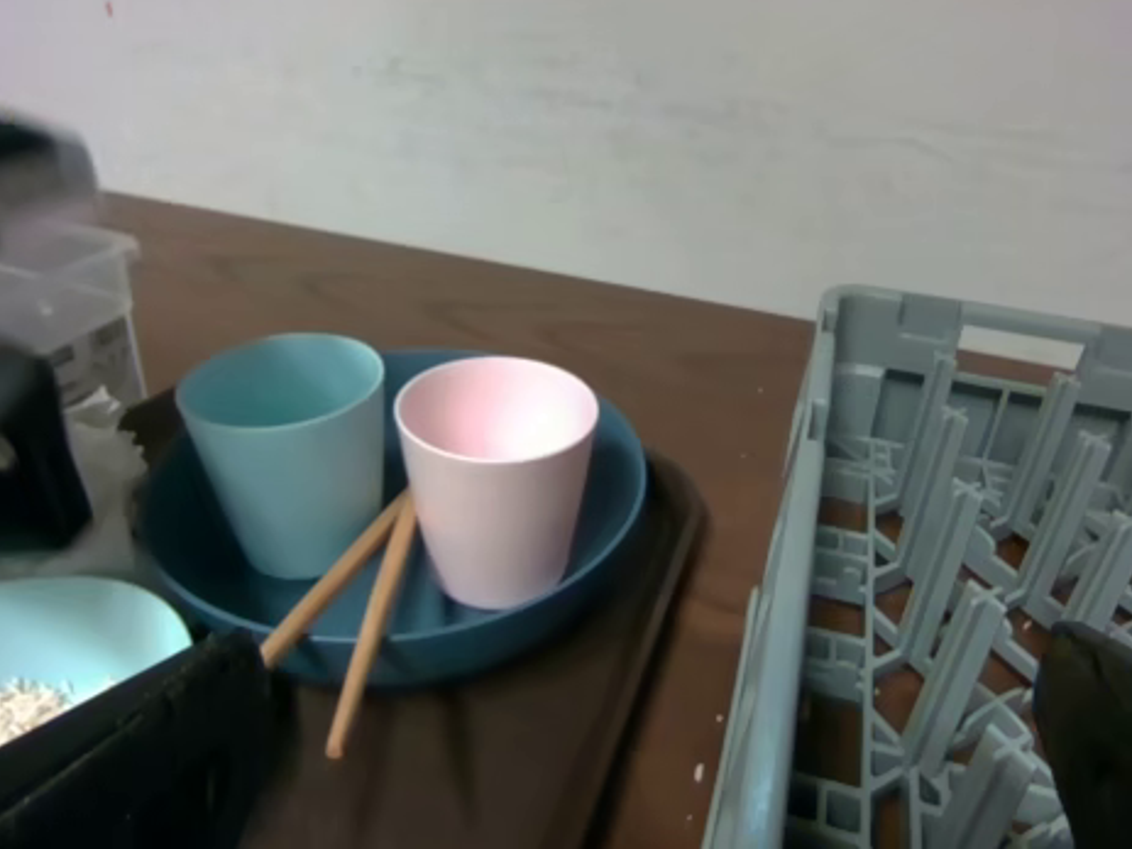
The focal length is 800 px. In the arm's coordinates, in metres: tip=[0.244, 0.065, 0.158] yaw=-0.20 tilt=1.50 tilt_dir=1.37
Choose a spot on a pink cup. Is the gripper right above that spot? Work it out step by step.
Pink cup: pixel (497, 412)
Going straight down, the gripper lands: below the image
Gap right in the image ≈ -0.054 m
Gap up in the image ≈ 0.219 m
Image right, in the arm's axes = (cos(yaw), sin(yaw)) = (cos(-0.20), sin(-0.20)) = (0.980, -0.199)
Image up, in the arm's axes = (-sin(yaw), cos(yaw)) = (0.199, 0.980)
Move = gap right · image right + gap up · image up = -0.054 · (0.980, -0.199) + 0.219 · (0.199, 0.980) = (-0.009, 0.225) m
Goal = tip + move = (0.244, 0.065) + (-0.009, 0.225) = (0.235, 0.290) m
Distance to move = √((-0.009)² + 0.225²) = 0.225 m
Lined up (within 0.02 m)? 0.225 ≥ 0.02, so no
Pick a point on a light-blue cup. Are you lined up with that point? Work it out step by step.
Light-blue cup: pixel (284, 397)
Going straight down, the gripper lands: below the image
Gap right in the image ≈ -0.144 m
Gap up in the image ≈ 0.226 m
Image right, in the arm's axes = (cos(yaw), sin(yaw)) = (cos(-0.20), sin(-0.20)) = (0.980, -0.199)
Image up, in the arm's axes = (-sin(yaw), cos(yaw)) = (0.199, 0.980)
Move = gap right · image right + gap up · image up = -0.144 · (0.980, -0.199) + 0.226 · (0.199, 0.980) = (-0.096, 0.250) m
Goal = tip + move = (0.244, 0.065) + (-0.096, 0.250) = (0.148, 0.315) m
Distance to move = √((-0.096)² + 0.250²) = 0.268 m
Lined up (within 0.02 m)? 0.268 ≥ 0.02, so no
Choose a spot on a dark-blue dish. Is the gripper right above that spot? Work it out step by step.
Dark-blue dish: pixel (448, 639)
Going straight down, the gripper lands: below the image
Gap right in the image ≈ -0.057 m
Gap up in the image ≈ 0.129 m
Image right, in the arm's axes = (cos(yaw), sin(yaw)) = (cos(-0.20), sin(-0.20)) = (0.980, -0.199)
Image up, in the arm's axes = (-sin(yaw), cos(yaw)) = (0.199, 0.980)
Move = gap right · image right + gap up · image up = -0.057 · (0.980, -0.199) + 0.129 · (0.199, 0.980) = (-0.030, 0.138) m
Goal = tip + move = (0.244, 0.065) + (-0.030, 0.138) = (0.214, 0.203) m
Distance to move = √((-0.030)² + 0.138²) = 0.141 m
Lined up (within 0.02 m)? 0.141 ≥ 0.02, so no
